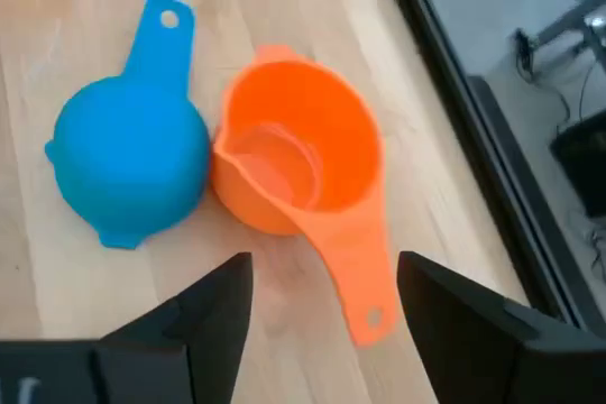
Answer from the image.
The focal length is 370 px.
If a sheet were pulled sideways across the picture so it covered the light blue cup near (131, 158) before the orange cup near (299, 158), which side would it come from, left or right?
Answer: Left
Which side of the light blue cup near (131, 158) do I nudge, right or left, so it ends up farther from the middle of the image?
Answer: Right
